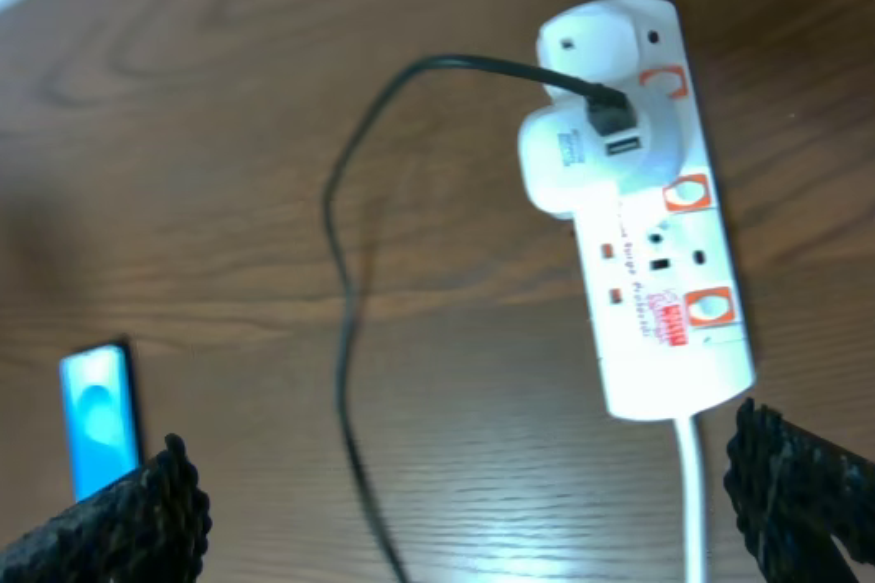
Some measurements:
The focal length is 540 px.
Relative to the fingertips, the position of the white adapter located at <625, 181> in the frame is higher.
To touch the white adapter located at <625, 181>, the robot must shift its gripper 8 cm to the right, 2 cm up and 15 cm forward.
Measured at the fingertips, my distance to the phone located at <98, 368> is 43 cm.
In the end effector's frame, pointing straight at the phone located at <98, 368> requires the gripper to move down.
